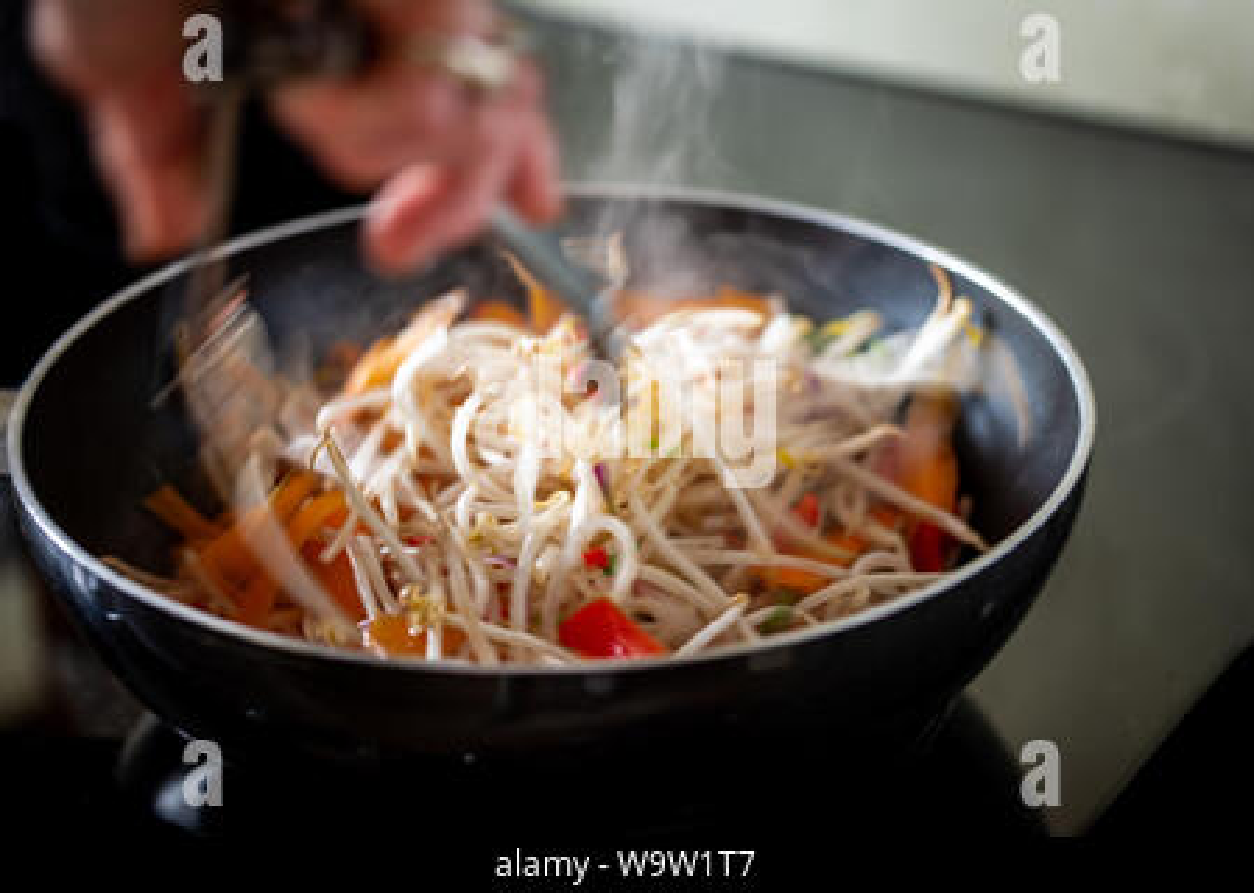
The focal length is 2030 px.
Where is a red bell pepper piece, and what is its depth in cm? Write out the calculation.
Pixel: (607, 634)
Opposite edges: (562, 623), (666, 648)
Size in pixels = √((666 − 562)² + (648 − 623)²) = 107 px
Real size ≈ 2.5 cm
Depth = focal length × real size / size in pixels = 2030 × 2.5 / 107 = 47.4 cm
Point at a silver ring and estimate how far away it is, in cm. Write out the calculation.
Pixel: (467, 59)
Opposite edges: (406, 46), (515, 68)
Size in pixels = √((515 − 406)² + (68 − 46)²) = 111 px
Real size ≈ 2.1 cm
Depth = focal length × real size / size in pixels = 2030 × 2.1 / 111 = 38.4 cm
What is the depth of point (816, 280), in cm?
60.6
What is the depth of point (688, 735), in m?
0.424
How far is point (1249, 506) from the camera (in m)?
0.621
